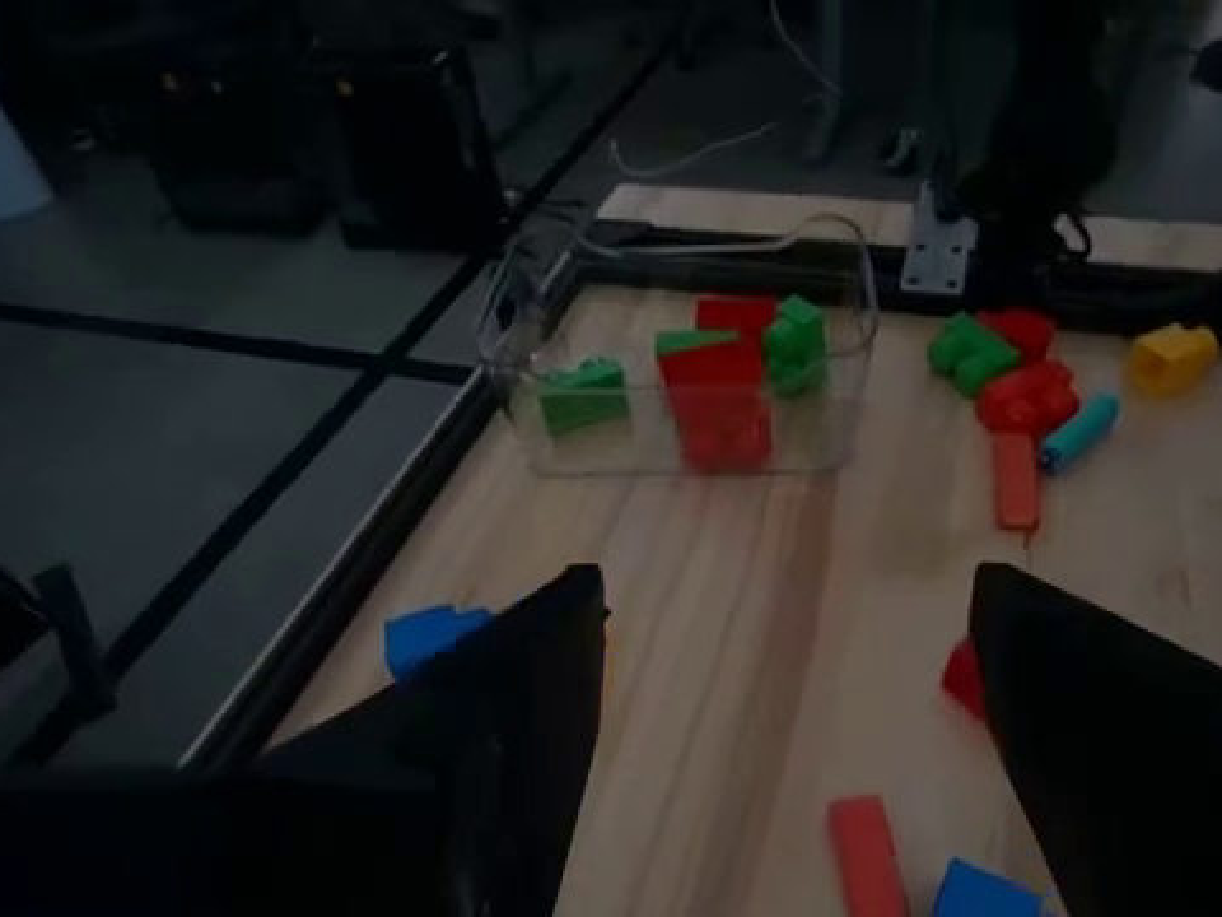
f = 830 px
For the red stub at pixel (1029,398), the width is 6.3cm.
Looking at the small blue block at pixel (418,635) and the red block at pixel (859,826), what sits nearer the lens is the red block.
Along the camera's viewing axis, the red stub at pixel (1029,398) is 56.2cm out.
